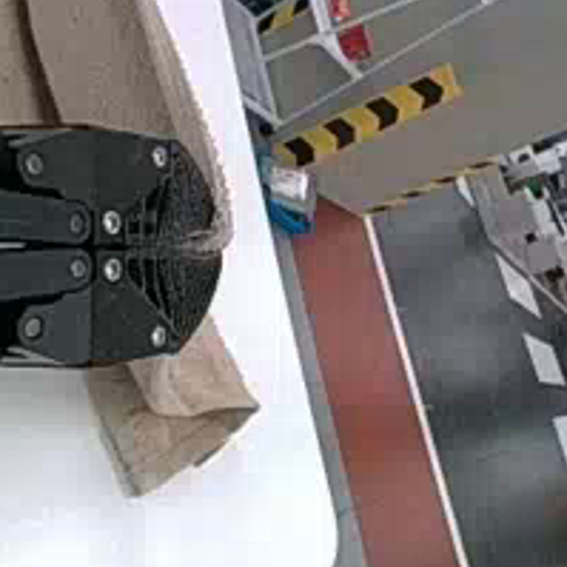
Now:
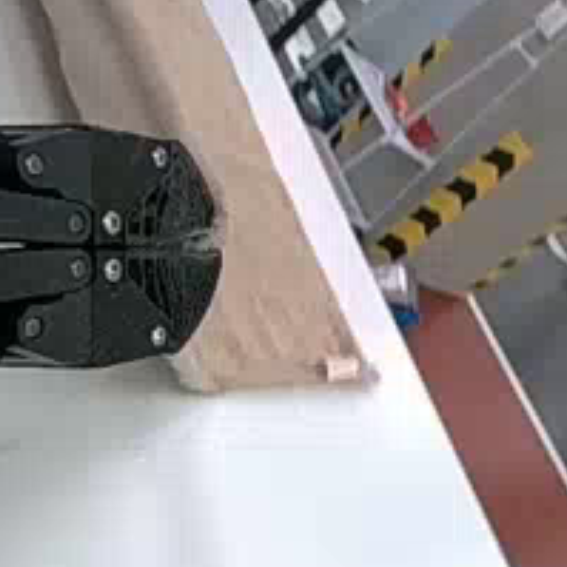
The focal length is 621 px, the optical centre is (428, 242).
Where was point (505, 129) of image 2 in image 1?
[441, 61]
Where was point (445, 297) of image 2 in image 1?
[344, 213]
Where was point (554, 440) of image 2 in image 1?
[416, 369]
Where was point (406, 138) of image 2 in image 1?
[338, 43]
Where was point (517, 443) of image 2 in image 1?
[380, 366]
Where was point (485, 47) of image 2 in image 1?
out of view
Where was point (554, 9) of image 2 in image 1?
out of view
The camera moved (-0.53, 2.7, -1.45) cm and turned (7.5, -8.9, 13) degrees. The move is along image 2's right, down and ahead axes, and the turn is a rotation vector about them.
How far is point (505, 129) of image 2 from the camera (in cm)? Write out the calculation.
Match in image 1: (441, 61)
Lens distortion: small
Without the rotation = (441, 61) rotated by (-7.5, 8.9, -13) degrees = (505, 135)
Disparity in y = 135 - 129 = 6 px, too small to triangulate
Depth by eye: about 237.9 cm
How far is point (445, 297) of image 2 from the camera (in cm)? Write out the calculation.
Match in image 1: (344, 213)
Lens distortion: small
Without the rotation = (344, 213) rotated by (-7.5, 8.9, -13) degrees = (445, 302)
Disparity in y = 302 - 297 = 5 px, too small to triangulate
Depth by eye: about 305.4 cm
